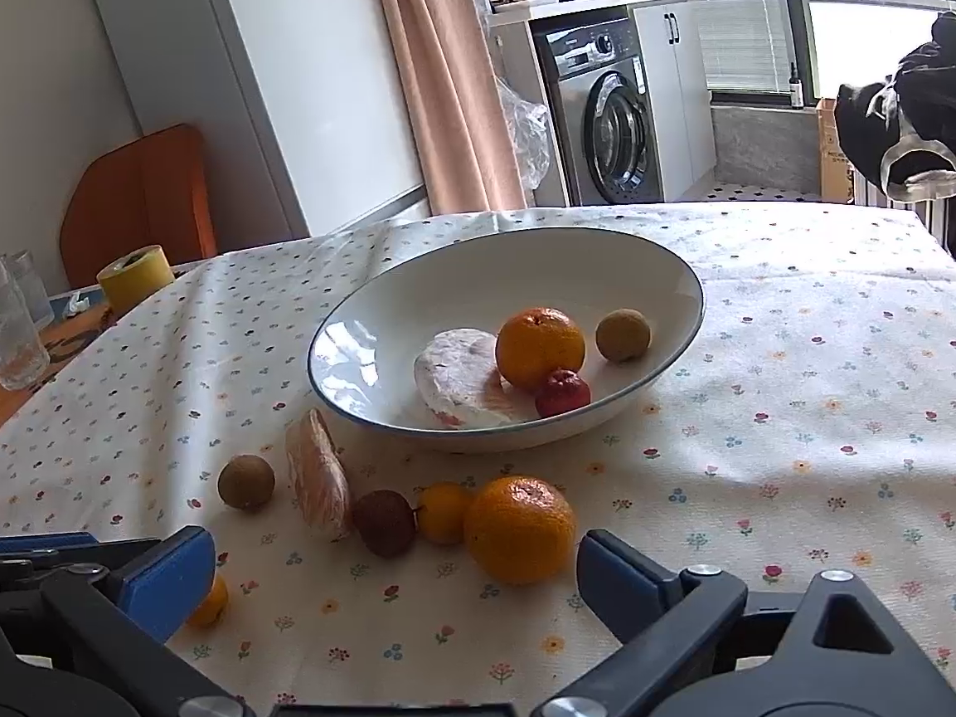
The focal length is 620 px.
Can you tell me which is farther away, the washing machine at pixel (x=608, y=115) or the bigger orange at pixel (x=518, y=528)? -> The washing machine
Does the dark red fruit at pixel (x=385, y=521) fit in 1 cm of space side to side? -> No
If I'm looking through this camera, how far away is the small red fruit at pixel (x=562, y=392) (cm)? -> 26.4 cm
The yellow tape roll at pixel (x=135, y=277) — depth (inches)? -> 23.8 in
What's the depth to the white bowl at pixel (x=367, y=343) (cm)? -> 35.5 cm
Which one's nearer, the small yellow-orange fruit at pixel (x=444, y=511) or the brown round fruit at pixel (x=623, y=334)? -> The small yellow-orange fruit
